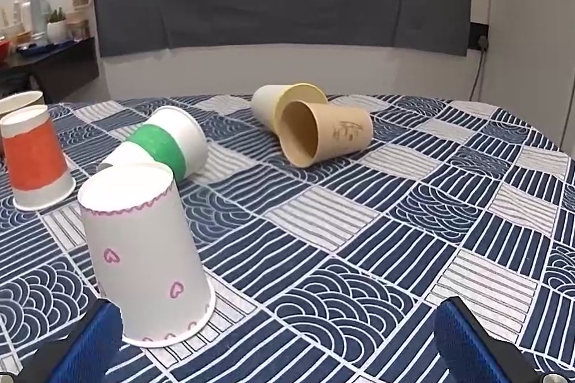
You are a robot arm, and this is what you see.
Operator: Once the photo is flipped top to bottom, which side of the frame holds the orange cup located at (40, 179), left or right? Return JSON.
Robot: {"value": "left"}
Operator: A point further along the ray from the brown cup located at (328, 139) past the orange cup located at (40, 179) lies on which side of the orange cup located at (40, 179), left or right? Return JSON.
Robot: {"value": "left"}
